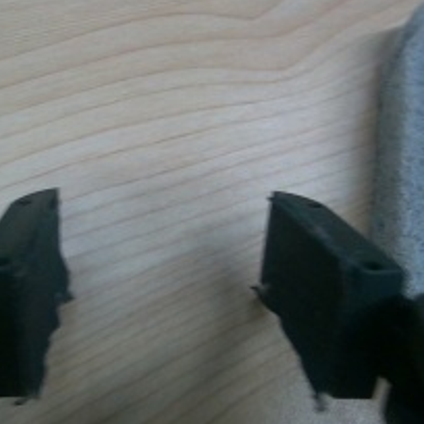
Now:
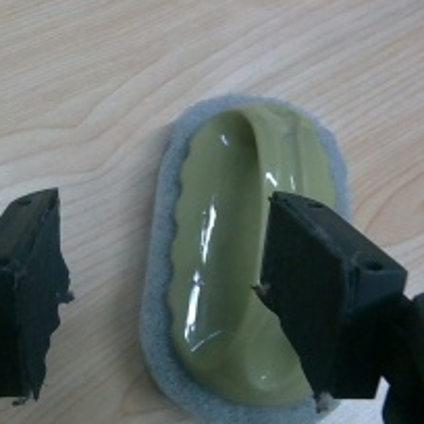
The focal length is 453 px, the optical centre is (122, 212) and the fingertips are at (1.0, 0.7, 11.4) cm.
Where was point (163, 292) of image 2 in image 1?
out of view
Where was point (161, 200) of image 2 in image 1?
[413, 93]
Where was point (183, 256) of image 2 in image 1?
out of view
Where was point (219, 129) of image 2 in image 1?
out of view
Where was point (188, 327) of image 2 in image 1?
out of view
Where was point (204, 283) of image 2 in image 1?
out of view
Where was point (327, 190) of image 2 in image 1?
out of view
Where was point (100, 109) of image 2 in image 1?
[288, 4]
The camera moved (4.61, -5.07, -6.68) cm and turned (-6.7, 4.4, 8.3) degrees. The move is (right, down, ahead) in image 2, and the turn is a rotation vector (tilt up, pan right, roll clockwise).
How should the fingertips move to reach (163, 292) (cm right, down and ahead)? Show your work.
In image 1: out of view, so can't triangulate
Depth by eye ≈ 17.0 cm
Right of the camera = (x − centre x) × depth ÷ focal length = (163 − 122) × 17.0 ÷ 453 = 1.5 cm
Down from the camera = (y − centre y) × depth ÷ focal length = (292 − 212) × 17.0 ÷ 453 = 3.0 cm
Offset = (right, down, depth) − fingertips = (1.5, 3.0, 17.0) − (1.0, 0.7, 11.4) = (0.5, 2.3, 5.6) cm
Would the fingertips close on that exact spot? no
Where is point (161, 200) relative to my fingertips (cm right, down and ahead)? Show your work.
In image 1: (413, 93)
Lens distortion: small
Without the rotation = (413, 93) rotated by (6.7, -4.4, -8.3) degrees = (354, 2)
Shift in y = 2 − 200 = -198 px
Pixels from centre = 2 − 212 = -210 px
Depth = (focal length × move down − pixels from centre × move ahead) ÷ shift = (453 × (-5.07) − (-210) × (-6.68)) ÷ (-198) = (-2296.71 − 1402.8) ÷ (-198) = -3699.51 ÷ (-198) = 18.7 cm
Right of the camera = (x − centre x) × depth ÷ focal length = (161 − 122) × 18.7 ÷ 453 = 1.6 cm
Down from the camera = (y − centre y) × depth ÷ focal length = (200 − 212) × 18.7 ÷ 453 = -0.5 cm
Offset = (right, down, depth) − fingertips = (1.6, -0.5, 18.7) − (1.0, 0.7, 11.4) = (0.6, -1.2, 7.3) cm
Would the fingertips close on that exact spot? no
